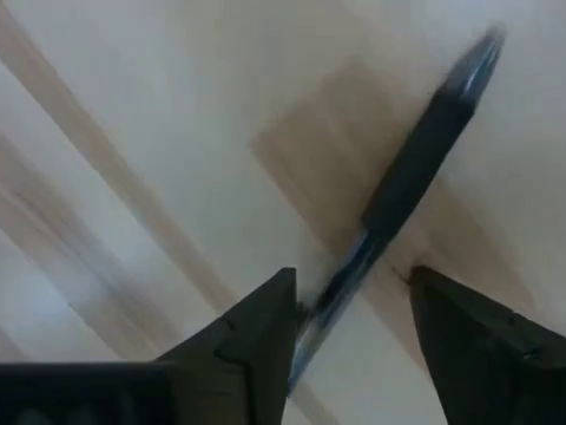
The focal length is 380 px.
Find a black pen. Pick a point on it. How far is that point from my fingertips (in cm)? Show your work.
Where the fingertips would meet: pixel (355, 280), depth ≈ 10.9 cm
Black pen: pixel (412, 194), depth ≈ 10.1 cm
Forward = object depth - fingertip depth = 10.1 - 10.9 = -0.8 cm
Right of the fingertips ≈ 1.4 cm
Down from the fingertips ≈ -2.4 cm
Straight-line distance = sqrt(forward^2 + right^2 + down^2) = sqrt((-0.8)^2 + 1.4^2 + (-2.4)^2) = 2.9 cm
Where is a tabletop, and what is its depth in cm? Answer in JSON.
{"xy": [116, 141], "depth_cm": 11.5}
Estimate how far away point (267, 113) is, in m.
0.11
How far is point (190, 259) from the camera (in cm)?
12.3
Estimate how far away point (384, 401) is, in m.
0.13
